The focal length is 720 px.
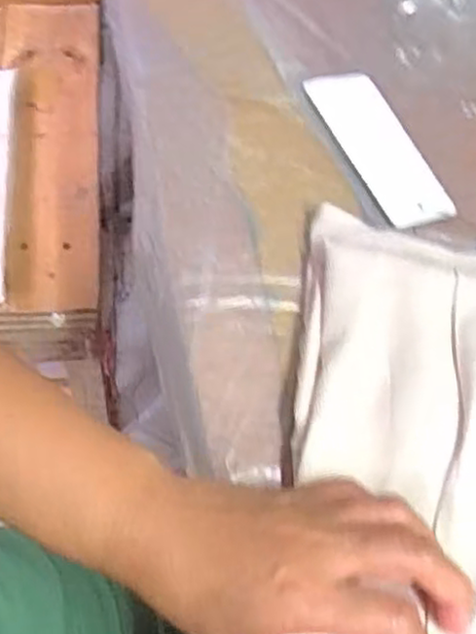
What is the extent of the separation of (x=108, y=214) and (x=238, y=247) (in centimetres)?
78.9

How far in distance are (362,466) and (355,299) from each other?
0.088 meters

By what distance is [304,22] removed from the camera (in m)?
0.519

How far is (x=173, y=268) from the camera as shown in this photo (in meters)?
0.402

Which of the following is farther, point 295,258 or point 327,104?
point 327,104

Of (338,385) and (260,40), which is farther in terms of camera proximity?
(260,40)

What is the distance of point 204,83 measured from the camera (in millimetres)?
466

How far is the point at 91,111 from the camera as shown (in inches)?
28.10

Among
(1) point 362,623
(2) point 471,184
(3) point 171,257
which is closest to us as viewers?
(1) point 362,623

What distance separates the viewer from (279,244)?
0.413m

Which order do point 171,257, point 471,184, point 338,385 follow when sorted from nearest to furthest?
point 338,385
point 171,257
point 471,184

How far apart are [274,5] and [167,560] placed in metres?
0.396

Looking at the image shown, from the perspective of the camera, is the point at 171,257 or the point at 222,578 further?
the point at 171,257

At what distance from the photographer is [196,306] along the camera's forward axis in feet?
1.275

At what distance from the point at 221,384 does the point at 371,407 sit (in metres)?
0.077

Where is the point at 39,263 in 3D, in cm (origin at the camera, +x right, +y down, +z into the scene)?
(-17.5, -4.7, 63.2)

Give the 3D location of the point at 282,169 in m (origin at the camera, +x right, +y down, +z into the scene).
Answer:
(0.027, -0.088, 0.447)

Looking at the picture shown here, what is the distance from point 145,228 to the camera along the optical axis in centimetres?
42.0

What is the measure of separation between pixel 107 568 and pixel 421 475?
0.145 meters

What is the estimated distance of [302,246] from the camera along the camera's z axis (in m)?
0.415

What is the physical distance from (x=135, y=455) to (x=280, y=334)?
0.389ft

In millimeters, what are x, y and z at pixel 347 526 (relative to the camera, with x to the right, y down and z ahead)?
(44, 84, 285)

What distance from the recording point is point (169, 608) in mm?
278
